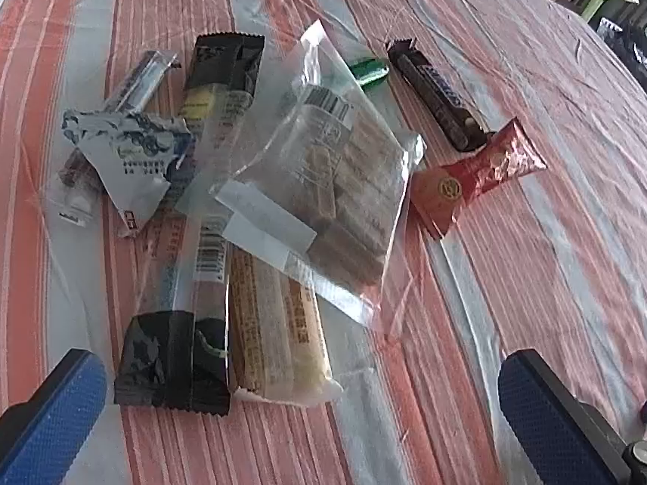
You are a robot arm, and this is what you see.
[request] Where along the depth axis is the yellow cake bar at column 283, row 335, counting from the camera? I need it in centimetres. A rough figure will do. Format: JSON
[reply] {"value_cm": 18}
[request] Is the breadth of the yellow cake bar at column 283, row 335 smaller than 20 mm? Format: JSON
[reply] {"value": false}
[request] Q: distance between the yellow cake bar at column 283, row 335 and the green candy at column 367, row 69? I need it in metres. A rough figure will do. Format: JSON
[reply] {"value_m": 0.20}
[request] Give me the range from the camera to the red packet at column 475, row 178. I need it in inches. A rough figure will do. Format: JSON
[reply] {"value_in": 10}
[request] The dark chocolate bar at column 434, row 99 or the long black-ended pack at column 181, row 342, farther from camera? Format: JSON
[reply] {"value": "dark chocolate bar"}
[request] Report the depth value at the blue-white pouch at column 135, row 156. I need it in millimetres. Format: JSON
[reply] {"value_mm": 174}
